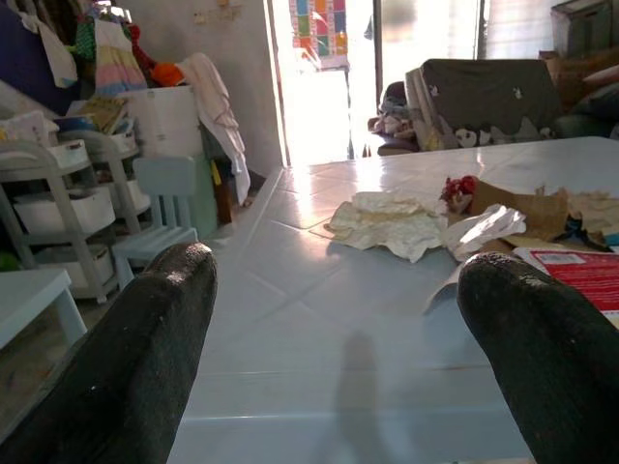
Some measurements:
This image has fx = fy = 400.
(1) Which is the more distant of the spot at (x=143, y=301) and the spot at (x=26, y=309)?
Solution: spot at (x=26, y=309)
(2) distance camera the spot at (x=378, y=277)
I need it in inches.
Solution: 14.8
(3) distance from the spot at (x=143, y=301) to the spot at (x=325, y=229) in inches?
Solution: 17.5
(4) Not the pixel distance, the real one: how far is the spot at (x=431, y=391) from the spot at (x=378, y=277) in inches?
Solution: 5.9
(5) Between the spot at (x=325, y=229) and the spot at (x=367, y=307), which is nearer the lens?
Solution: spot at (x=367, y=307)
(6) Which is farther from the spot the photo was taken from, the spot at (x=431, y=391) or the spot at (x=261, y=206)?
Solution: spot at (x=261, y=206)
